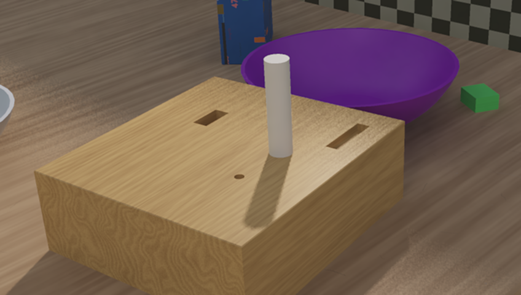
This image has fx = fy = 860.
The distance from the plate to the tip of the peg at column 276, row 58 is 6 centimetres.
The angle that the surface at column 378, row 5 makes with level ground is 90°.
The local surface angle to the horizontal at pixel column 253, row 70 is 62°.
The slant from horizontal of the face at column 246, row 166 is 0°.
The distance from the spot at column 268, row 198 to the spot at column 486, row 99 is 27 centimetres.
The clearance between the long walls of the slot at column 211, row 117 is 1 centimetre.
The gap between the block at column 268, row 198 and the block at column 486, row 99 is 14 centimetres.
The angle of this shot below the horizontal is 27°.
